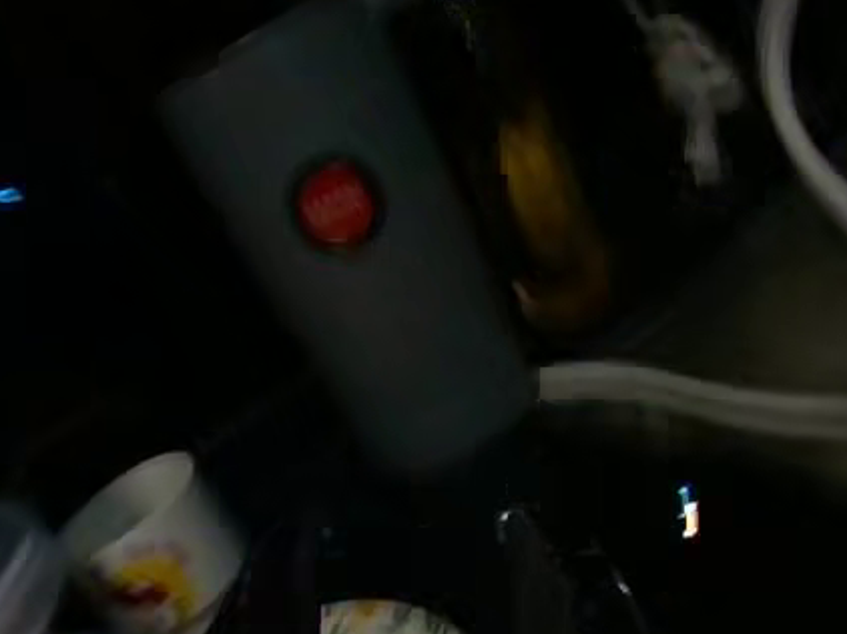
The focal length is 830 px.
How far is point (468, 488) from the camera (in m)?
0.437
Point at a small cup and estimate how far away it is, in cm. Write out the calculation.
Location: (157, 550)
Edges: (98, 600), (225, 520)
Span in the image = √((225 - 98)² + (600 - 520)²) = 150 px
True span ≈ 7.3 cm
Depth = focal length · true span / span in the image = 830 · 7.3 / 150 = 40.4 cm
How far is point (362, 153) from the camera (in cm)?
38.2
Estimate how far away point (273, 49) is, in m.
0.358
